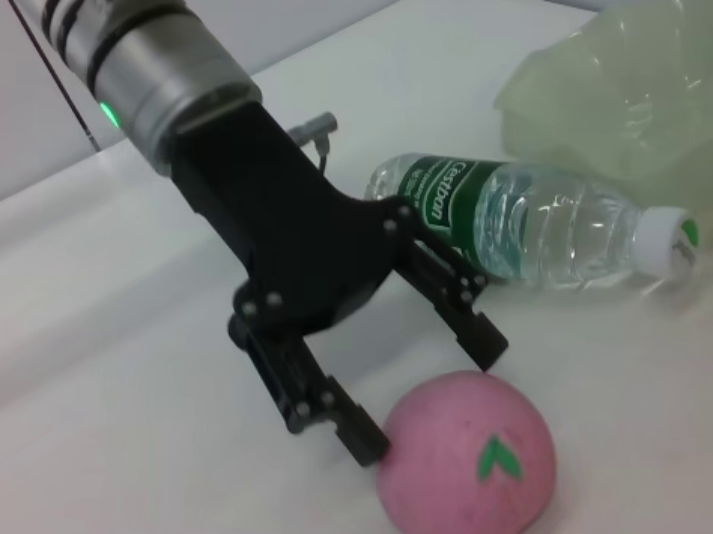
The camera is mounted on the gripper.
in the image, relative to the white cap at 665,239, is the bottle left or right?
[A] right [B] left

B

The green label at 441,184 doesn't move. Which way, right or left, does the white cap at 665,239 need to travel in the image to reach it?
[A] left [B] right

A

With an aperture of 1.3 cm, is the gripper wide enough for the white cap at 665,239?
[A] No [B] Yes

A

